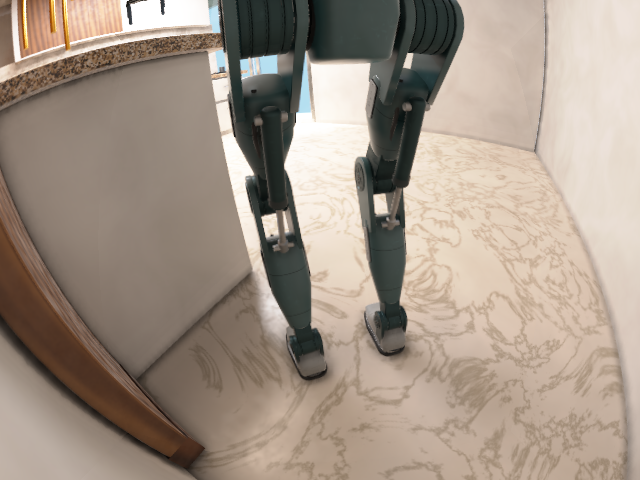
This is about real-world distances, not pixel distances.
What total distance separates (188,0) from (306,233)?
14.069ft

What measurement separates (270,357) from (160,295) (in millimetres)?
390

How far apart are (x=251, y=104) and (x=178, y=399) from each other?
79.2 centimetres

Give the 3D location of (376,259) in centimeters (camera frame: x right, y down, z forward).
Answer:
(14.1, 4.9, 69.1)

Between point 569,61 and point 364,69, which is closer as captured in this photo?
point 569,61

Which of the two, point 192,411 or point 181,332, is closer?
point 192,411

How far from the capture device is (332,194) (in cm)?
170.2

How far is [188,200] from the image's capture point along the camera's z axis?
2.595 feet

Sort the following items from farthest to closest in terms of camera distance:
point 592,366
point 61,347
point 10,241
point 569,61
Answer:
point 569,61, point 592,366, point 61,347, point 10,241

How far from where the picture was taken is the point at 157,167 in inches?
26.25

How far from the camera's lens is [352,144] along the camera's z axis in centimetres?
264.4

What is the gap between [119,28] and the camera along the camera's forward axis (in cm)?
220.0

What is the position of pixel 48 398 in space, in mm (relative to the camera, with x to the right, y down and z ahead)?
(-317, 185, 180)

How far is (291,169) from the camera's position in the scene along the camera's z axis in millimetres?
2142

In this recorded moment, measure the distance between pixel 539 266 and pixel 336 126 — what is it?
9.901 feet

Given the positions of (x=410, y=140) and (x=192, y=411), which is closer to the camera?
(x=410, y=140)

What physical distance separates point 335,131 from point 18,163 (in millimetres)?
3183

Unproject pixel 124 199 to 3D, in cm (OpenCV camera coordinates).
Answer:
(-50.3, -10.4, 60.1)

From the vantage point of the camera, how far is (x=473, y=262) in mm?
1076

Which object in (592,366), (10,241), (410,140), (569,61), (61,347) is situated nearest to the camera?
(10,241)

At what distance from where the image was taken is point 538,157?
2.292 meters

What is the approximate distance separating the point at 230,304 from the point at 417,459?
79.9cm

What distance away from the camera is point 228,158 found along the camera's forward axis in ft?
8.563
